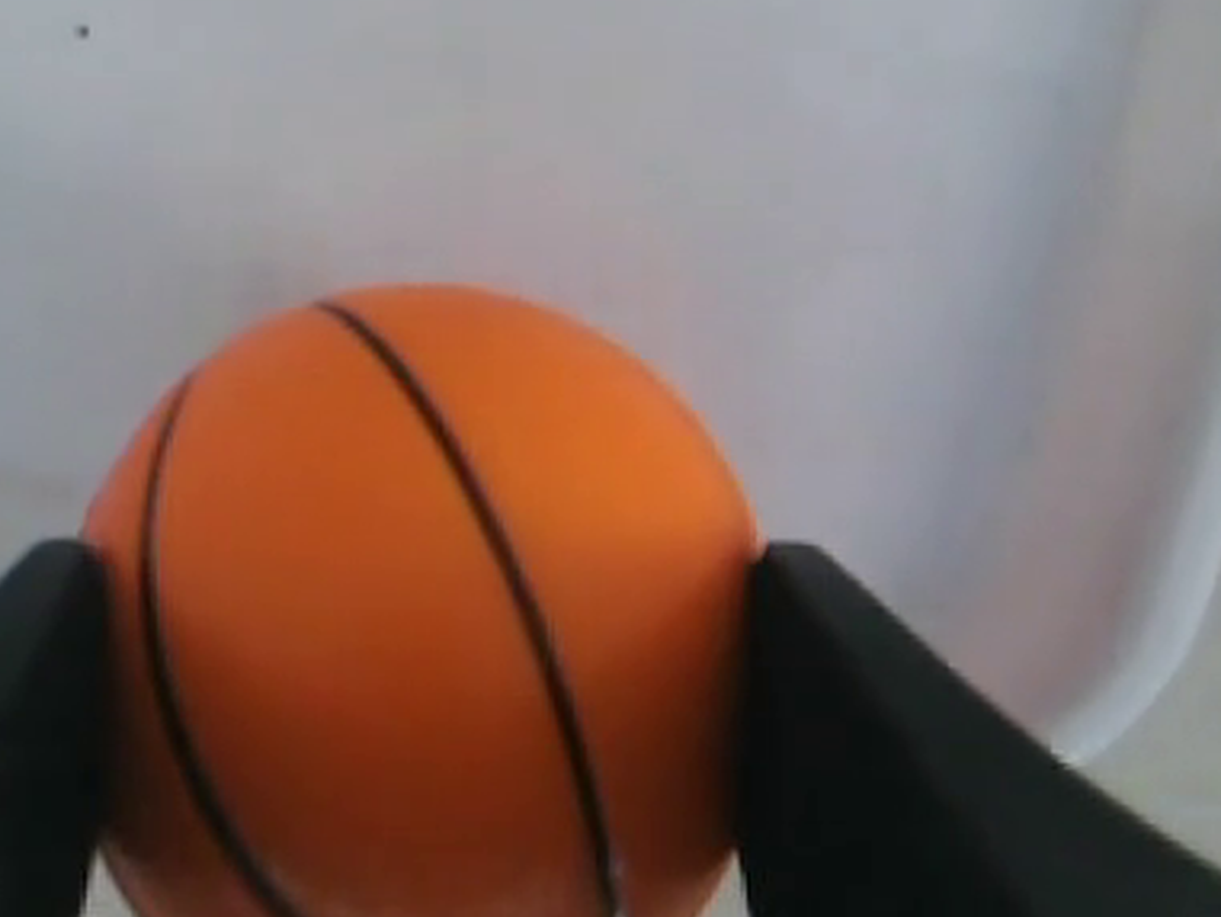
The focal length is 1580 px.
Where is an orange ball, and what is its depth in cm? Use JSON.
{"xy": [424, 546], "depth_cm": 10.5}
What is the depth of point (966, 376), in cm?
15.5
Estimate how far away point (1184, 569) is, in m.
0.159
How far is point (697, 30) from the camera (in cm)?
14.9
